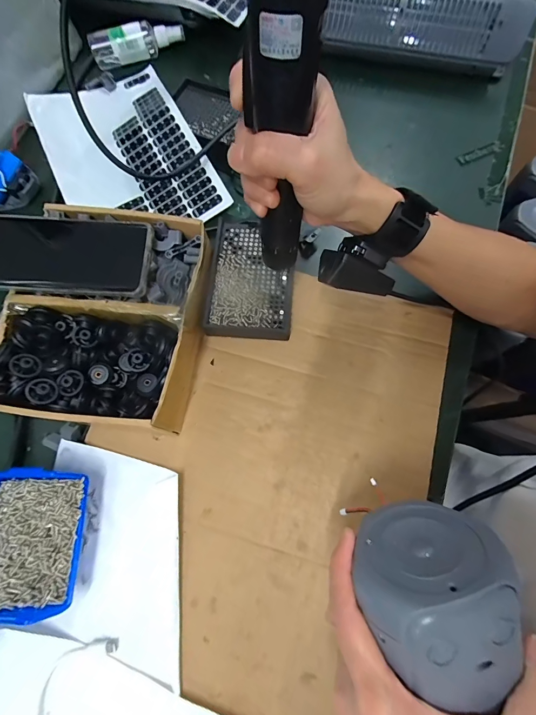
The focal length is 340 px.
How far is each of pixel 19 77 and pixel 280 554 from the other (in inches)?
26.03

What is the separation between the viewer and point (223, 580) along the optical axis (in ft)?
0.948

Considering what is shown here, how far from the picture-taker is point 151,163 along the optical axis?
1.397 feet

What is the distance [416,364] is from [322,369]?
0.309 ft

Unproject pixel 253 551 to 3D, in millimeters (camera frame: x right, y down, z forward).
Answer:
(-13, 171, 297)

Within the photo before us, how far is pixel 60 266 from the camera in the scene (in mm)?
439

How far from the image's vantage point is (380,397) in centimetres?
33.5

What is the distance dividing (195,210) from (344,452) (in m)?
0.325

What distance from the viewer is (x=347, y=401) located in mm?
336

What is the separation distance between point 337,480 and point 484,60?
21.54 inches

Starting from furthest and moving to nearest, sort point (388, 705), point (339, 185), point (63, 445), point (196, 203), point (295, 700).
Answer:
point (196, 203)
point (63, 445)
point (295, 700)
point (339, 185)
point (388, 705)

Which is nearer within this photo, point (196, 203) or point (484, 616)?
point (484, 616)

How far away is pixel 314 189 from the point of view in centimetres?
21.5

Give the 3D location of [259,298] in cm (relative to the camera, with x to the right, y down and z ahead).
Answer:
(-0.9, -6.2, 35.6)

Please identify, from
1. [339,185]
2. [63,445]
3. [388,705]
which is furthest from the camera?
[63,445]

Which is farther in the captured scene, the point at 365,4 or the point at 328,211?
the point at 365,4

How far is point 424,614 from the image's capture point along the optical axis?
0.514 feet

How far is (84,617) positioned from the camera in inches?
11.20

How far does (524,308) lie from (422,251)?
0.344 ft

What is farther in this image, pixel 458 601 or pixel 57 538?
pixel 57 538

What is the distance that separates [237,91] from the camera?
202 millimetres

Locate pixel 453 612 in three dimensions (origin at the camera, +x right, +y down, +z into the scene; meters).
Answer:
(0.086, 0.118, 0.155)

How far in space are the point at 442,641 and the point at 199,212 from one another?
1.408 ft
